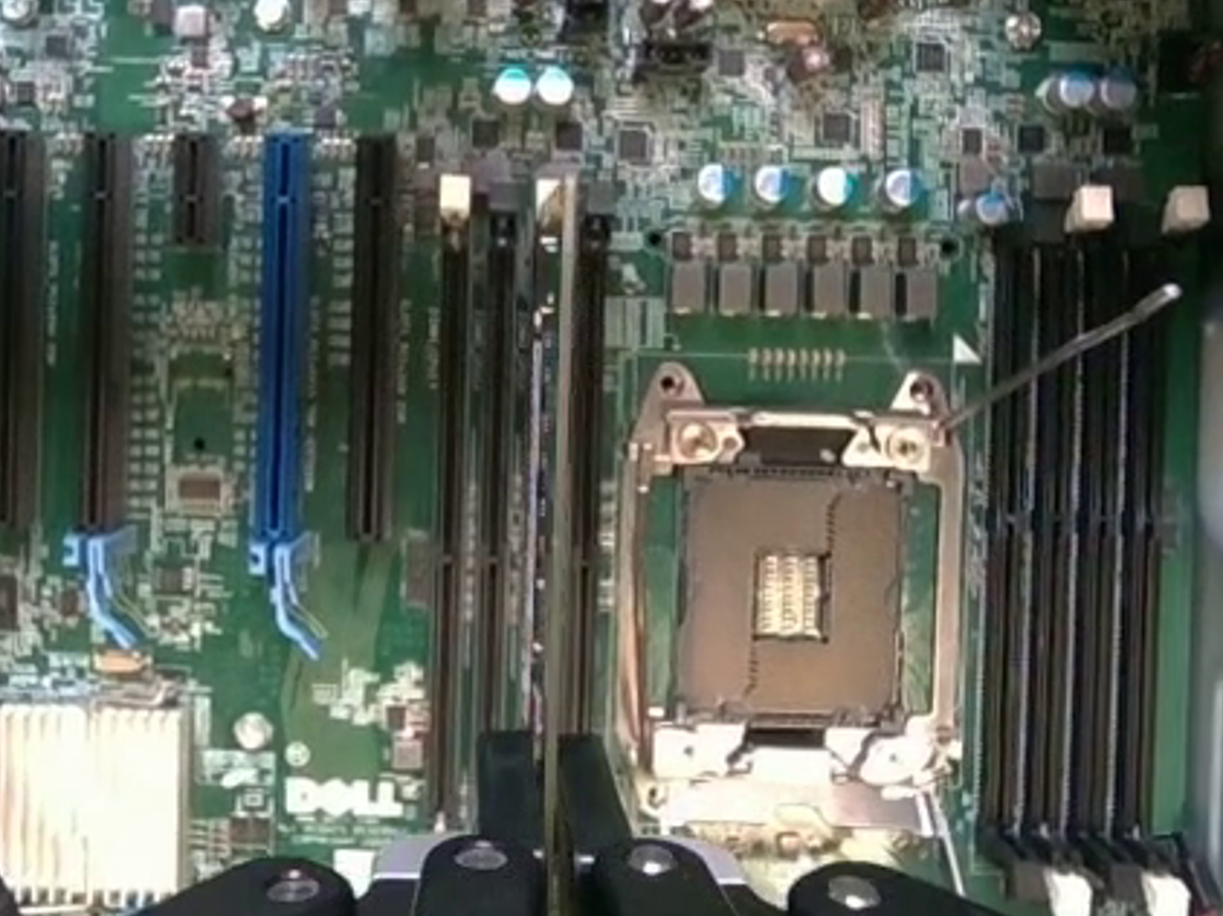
(1) Looking at the CPU socket, how wide is it?
Solution: ~7.8 centimetres.
(2) How far off is the CPU socket from whoever took this picture?
Solution: ~25.9 centimetres.
